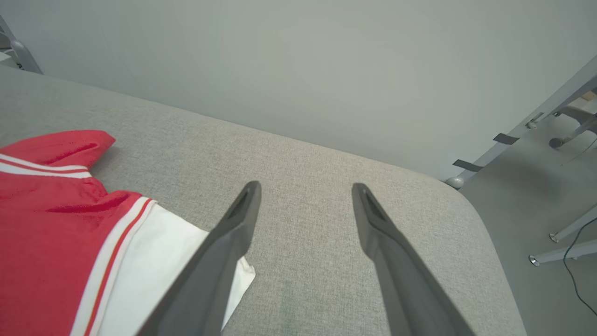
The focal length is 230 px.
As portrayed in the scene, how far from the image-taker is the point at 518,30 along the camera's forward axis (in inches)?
12.59

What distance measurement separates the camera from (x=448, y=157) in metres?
0.519

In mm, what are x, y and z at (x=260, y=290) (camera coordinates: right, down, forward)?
(-32, 108, 198)

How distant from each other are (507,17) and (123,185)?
54.3 centimetres

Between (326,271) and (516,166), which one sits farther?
(516,166)

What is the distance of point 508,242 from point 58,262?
121.7 cm

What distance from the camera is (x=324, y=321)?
195 millimetres

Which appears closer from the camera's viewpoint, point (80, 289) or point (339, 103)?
point (80, 289)

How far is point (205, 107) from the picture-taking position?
0.563 metres

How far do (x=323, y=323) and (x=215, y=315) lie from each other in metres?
0.169

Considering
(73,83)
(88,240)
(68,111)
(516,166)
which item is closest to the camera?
(88,240)

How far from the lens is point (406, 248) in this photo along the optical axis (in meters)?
0.071

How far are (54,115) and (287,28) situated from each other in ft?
1.163

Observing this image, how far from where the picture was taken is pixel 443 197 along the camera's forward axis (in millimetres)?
346

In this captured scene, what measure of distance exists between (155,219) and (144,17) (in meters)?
0.433

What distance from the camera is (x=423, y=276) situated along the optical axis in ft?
0.203

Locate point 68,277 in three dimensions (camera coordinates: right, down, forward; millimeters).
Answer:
(-177, 86, 168)

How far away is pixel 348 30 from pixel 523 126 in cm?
38.9

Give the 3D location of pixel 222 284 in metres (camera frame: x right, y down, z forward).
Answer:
(-0.022, 0.035, 0.066)

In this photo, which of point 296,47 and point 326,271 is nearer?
point 326,271

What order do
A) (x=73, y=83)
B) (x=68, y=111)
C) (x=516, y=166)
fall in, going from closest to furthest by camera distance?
(x=68, y=111), (x=73, y=83), (x=516, y=166)

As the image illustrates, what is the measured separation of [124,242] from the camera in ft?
0.638

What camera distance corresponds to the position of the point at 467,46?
35.3 centimetres
